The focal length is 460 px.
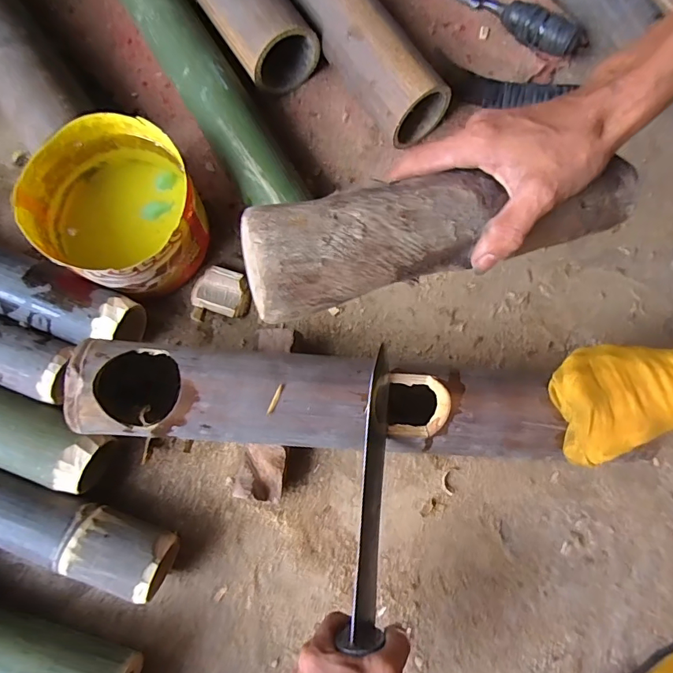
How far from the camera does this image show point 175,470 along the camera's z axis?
46.0 centimetres

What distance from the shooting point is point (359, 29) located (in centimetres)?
47.0

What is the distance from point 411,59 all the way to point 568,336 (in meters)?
0.33

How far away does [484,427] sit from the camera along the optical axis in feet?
1.26

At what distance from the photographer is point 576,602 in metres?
0.45

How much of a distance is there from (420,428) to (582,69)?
0.48 m

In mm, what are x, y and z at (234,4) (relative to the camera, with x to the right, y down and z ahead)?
(-105, -344, 483)

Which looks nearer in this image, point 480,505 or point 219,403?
point 219,403

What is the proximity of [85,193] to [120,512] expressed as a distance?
12.55 inches

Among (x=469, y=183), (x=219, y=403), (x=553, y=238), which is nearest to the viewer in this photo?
(x=469, y=183)

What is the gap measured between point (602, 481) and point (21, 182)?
630 millimetres

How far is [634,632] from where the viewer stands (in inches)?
17.25

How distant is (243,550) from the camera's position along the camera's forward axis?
0.45 meters

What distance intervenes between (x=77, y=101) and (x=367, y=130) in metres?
0.30

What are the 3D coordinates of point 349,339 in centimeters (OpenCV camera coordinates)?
(1.4, 0.3, 48.5)

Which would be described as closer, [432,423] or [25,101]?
[432,423]

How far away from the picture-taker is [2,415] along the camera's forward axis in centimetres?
40.5

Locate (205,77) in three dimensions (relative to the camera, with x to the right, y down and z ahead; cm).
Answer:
(-13.2, -26.2, 47.1)

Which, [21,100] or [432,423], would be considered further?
[21,100]

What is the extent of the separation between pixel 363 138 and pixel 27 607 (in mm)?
575

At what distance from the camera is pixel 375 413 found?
0.38 meters

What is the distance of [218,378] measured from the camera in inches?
14.51

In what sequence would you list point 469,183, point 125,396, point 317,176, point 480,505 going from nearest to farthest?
point 469,183, point 125,396, point 480,505, point 317,176
